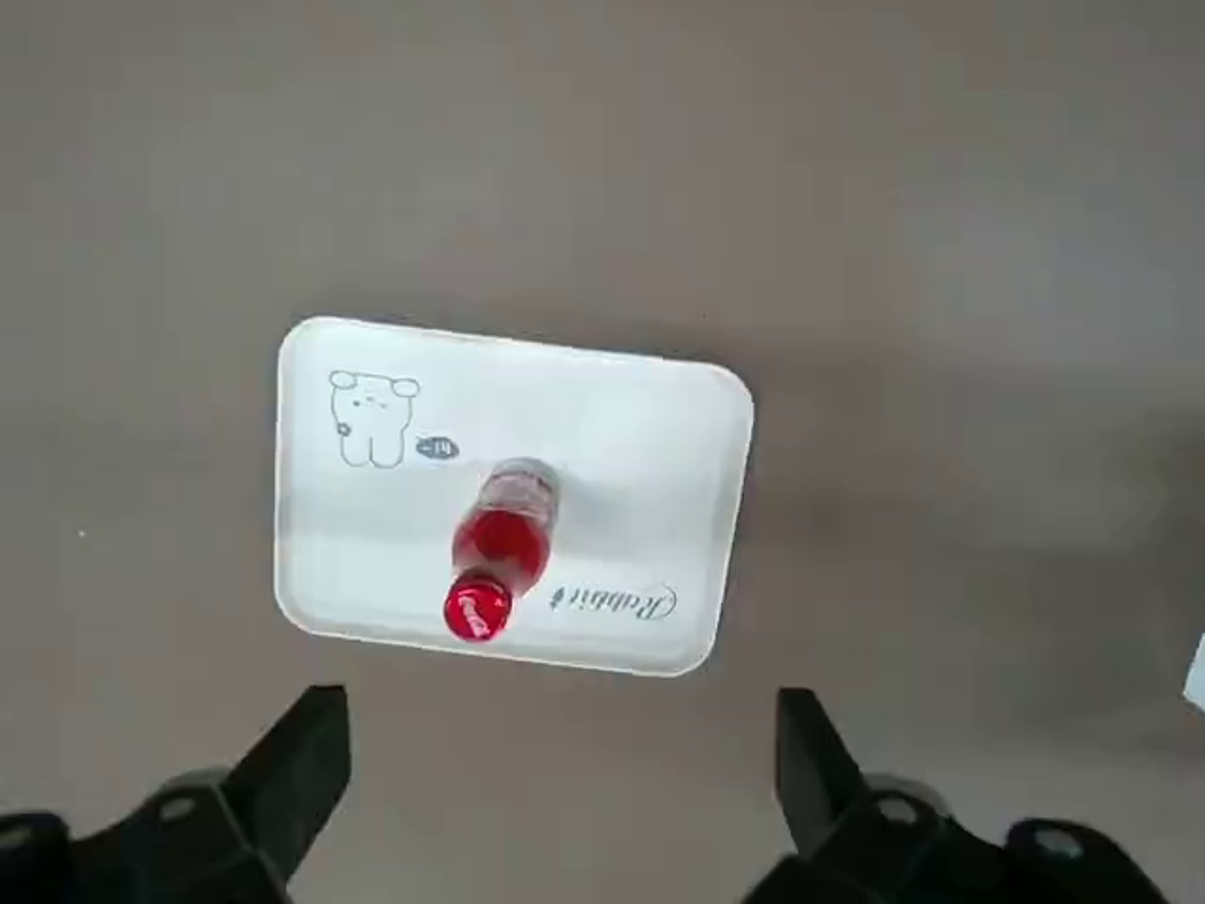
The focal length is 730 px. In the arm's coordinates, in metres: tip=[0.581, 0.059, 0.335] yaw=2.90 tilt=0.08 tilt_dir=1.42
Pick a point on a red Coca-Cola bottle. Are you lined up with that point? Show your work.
Red Coca-Cola bottle: at (503, 535)
Going straight down, the gripper lands at: (597, 436)
Error right in the image ≈ -0.045 m
Error up in the image ≈ -0.027 m
Image right, in the arm's axes = (cos(yaw), sin(yaw)) = (cos(2.90), sin(2.90)) = (-0.971, 0.239)
Image up, in the arm's axes = (-sin(yaw), cos(yaw)) = (-0.239, -0.971)
Move = error right × image right + error up × image up = -0.045 × (-0.971, 0.239) + (-0.027) × (-0.239, -0.971) = (0.050, 0.015) m
Target = tip + move = (0.581, 0.059) + (0.050, 0.015) = (0.631, 0.074) m
Length of the move = √(0.050² + 0.015²) = 0.052 m
Lined up (within 0.02 m)? 0.052 ≥ 0.02, so no
